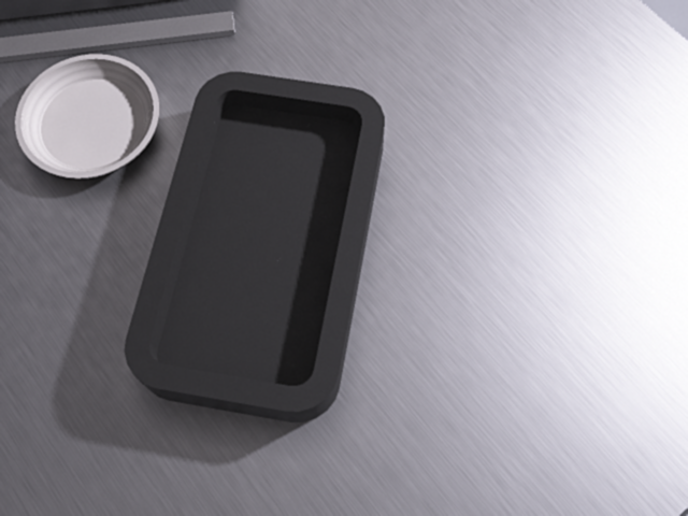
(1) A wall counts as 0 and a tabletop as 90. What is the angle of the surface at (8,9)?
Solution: ~0 deg.
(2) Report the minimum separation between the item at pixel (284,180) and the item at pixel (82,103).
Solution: ~0.6 in.
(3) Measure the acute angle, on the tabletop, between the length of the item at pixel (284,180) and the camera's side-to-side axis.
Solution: ~80 deg.
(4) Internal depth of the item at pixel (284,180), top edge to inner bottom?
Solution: ~0.4 in.
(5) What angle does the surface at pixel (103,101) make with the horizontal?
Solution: ~0 deg.
